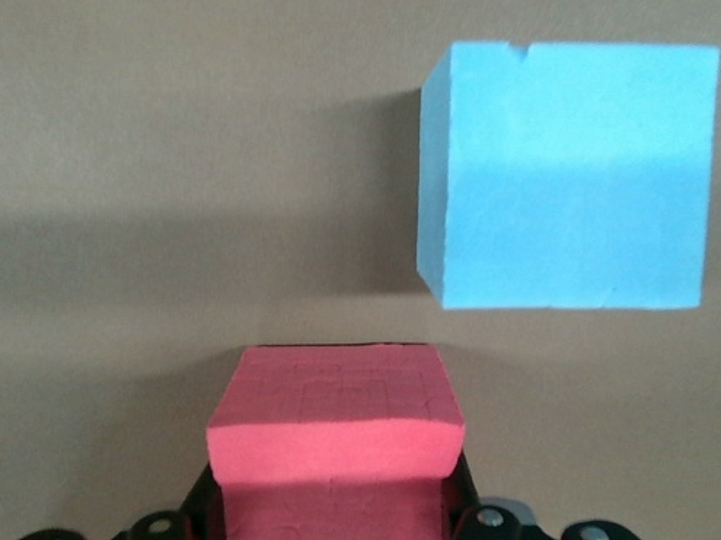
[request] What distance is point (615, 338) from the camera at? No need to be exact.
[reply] 19 centimeters.
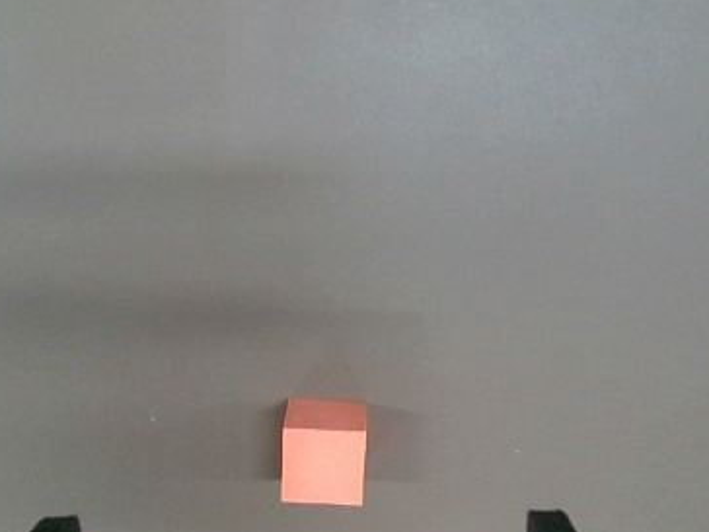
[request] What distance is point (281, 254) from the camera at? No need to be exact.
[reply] 59 centimeters.
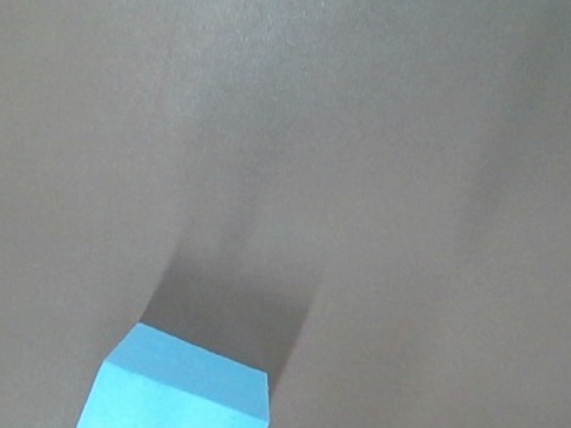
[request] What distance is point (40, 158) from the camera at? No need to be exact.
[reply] 26 centimeters.
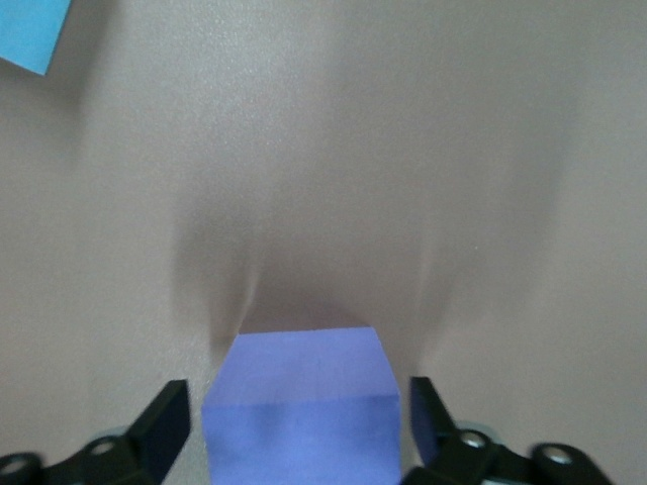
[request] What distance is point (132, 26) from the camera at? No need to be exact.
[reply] 15 centimeters.
